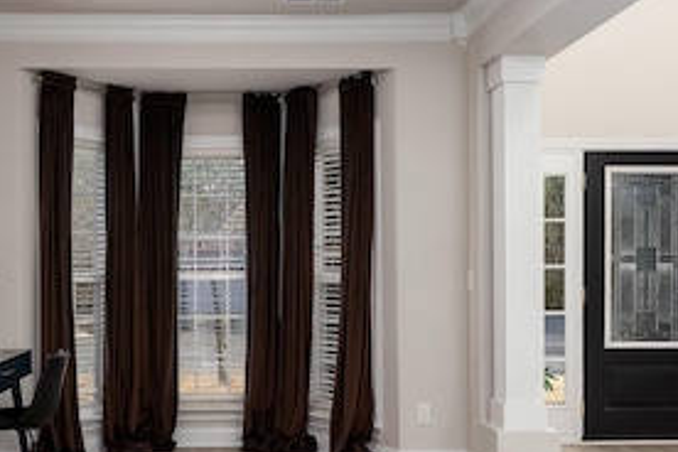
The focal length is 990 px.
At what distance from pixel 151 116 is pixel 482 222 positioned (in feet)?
7.78

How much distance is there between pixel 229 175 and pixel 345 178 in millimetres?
943

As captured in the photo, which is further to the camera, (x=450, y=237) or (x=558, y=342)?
(x=558, y=342)

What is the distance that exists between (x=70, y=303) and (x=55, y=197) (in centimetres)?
67

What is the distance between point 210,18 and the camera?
5.89 m

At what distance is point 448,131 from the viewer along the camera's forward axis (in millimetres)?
6160

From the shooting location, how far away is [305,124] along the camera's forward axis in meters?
6.65

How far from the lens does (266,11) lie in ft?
19.1

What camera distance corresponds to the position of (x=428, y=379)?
6.12 m

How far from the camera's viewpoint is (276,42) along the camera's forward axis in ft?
19.7

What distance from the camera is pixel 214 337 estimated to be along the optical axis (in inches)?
271

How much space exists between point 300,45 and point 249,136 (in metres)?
0.92

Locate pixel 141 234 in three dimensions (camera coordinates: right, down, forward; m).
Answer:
(-1.33, 0.06, 6.54)

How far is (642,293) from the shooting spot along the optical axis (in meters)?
7.41

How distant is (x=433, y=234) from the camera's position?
6131mm

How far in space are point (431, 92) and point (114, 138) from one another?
6.92 feet

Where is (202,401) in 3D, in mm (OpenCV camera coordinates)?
(-947, 1214, 6778)

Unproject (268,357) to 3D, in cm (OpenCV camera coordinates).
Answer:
(-48, 88, 665)

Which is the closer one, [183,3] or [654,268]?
[183,3]

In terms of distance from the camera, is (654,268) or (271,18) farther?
(654,268)

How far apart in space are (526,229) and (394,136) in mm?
1047
